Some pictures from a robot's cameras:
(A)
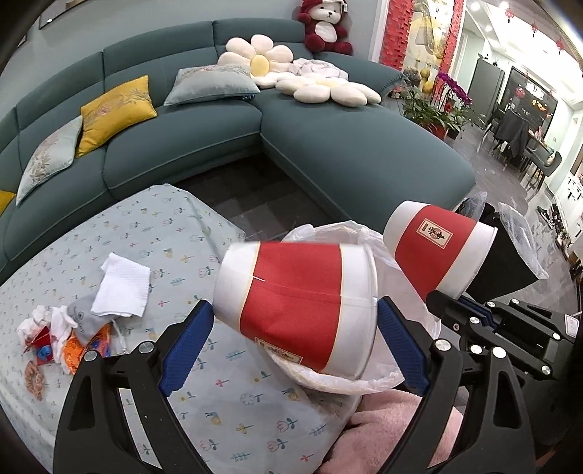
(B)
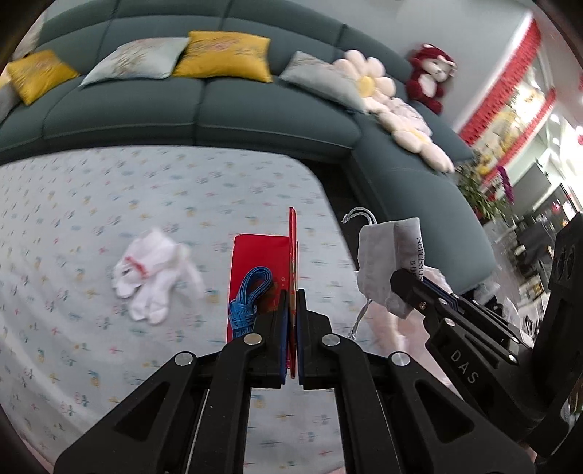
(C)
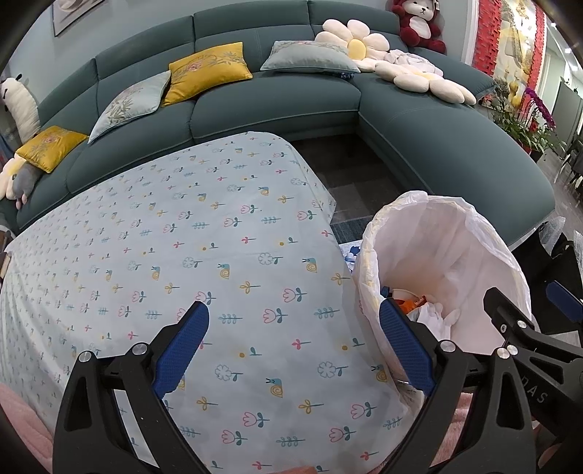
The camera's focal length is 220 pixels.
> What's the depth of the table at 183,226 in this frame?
approx. 11.5 inches
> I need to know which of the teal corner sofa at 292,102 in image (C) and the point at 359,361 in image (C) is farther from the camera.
the teal corner sofa at 292,102 in image (C)
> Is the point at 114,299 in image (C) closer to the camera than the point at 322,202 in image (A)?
yes
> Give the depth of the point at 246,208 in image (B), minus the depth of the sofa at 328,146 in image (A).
-11.7 inches
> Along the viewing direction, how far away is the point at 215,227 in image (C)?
approx. 11.3 inches
